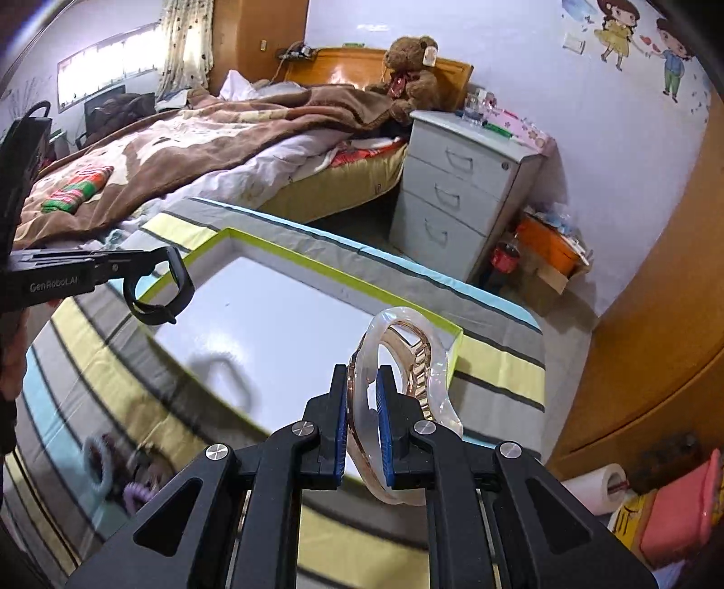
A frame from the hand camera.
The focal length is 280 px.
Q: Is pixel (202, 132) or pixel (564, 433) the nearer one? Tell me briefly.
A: Pixel (564, 433).
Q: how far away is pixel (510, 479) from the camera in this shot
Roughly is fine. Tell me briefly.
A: About 5 centimetres.
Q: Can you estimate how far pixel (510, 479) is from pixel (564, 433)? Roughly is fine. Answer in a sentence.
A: That's roughly 94 centimetres.
